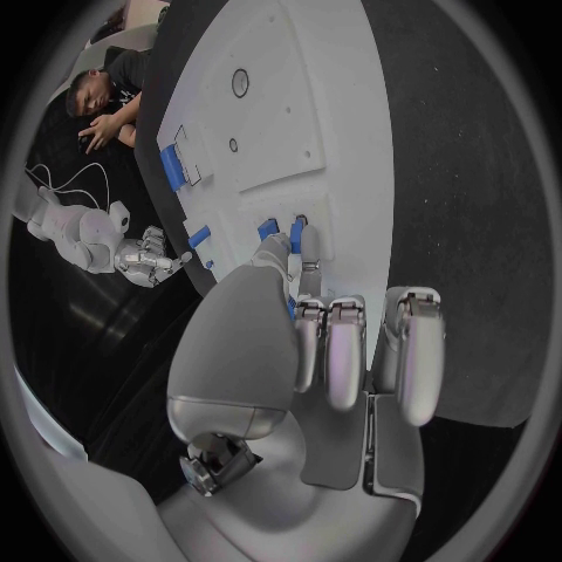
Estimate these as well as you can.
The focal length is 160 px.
1. Let me know how far beyond pixel [353, 239] pixel [163, 206] sits along the viewing direction. (in inches) Use a full sentence.
The distance from the camera to pixel [163, 206] exceeds that to pixel [353, 239] by 11.4 in.
2. Judge whether pixel [322, 223] lies more than 8 in away from the camera. (yes/no)
no
3. Length of the straight line joining pixel [353, 239] and pixel [177, 327] (inches)? Use a full sentence.
Between pixel [353, 239] and pixel [177, 327], the distance is 49.0 in.
4. How far apart, point to point, are pixel [419, 246] and pixel [386, 274] (inches)? Use a full sentence.
The actual distance between pixel [419, 246] and pixel [386, 274] is close to 1.4 in.
5. What's the distance to pixel [347, 203] from the camera position (inches)? Use a full sentence.
From the lens, pixel [347, 203] is about 4.5 in away.
6. Using depth, how far is pixel [163, 206] from pixel [322, 223] (inches)? Use a full sentence.
The segment joining pixel [163, 206] and pixel [322, 223] has a length of 21.4 in.
